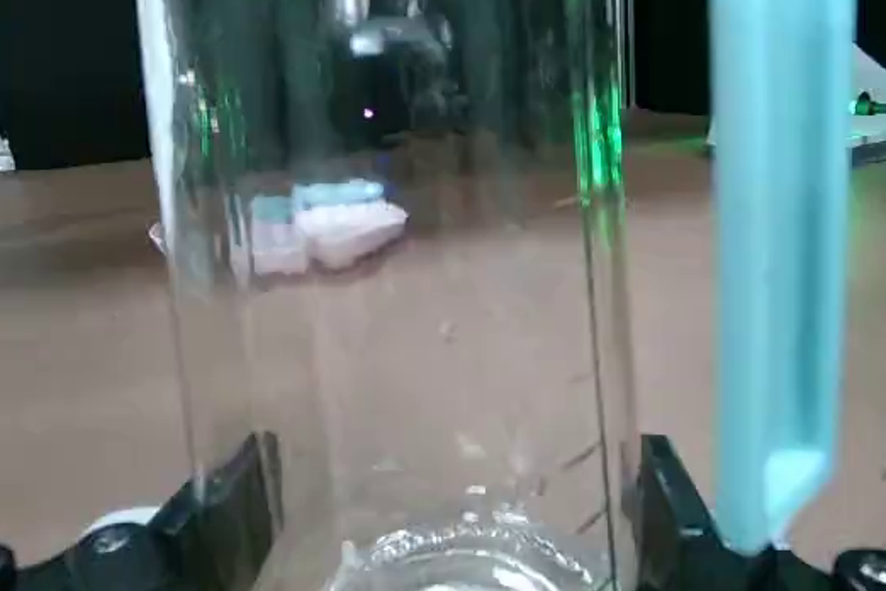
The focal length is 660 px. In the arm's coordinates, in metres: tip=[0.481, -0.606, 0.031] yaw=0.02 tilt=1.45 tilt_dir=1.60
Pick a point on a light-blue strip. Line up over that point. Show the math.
Light-blue strip: at (776, 155)
Where the gripper would land: (467, 565)
Error right in the picture ≈ 0.054 m
Error up in the picture ≈ -0.050 m (measured in the arm's xy plane; from this camera angle, the point appears above the landing spot)
Picture right, in the arm's axes = (cos(yaw), sin(yaw)) = (cos(0.02), sin(0.02)) = (1.000, 0.020)
Picture up, in the arm's axes = (-sin(yaw), cos(yaw)) = (-0.020, 1.000)
Move = error right * picture right + error up * picture up = 0.054 * (1.000, 0.020) + (-0.050) * (-0.020, 1.000) = (0.055, -0.049) m
New position = tip + move = (0.481, -0.606) + (0.055, -0.049) = (0.536, -0.655) m
Length of the move = sqrt(0.055^2 + (-0.049)^2) = 0.074 m
Lined up to begin with (within 0.02 m)? 0.074 >= 0.02, so no
